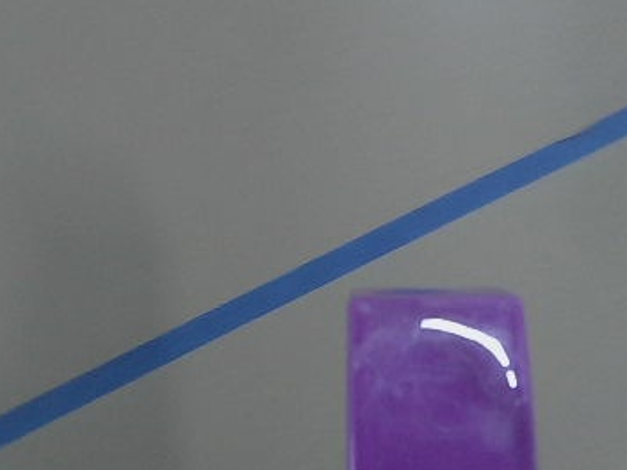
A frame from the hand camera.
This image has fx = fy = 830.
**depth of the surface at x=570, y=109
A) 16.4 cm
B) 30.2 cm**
B)

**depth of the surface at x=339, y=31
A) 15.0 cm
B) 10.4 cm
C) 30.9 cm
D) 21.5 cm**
C)

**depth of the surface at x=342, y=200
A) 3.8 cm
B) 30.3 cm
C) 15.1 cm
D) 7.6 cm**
B)

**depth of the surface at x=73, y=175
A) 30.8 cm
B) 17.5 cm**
A)

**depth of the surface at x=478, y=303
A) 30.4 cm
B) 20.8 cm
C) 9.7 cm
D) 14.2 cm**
D)

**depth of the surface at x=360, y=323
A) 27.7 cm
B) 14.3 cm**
B)

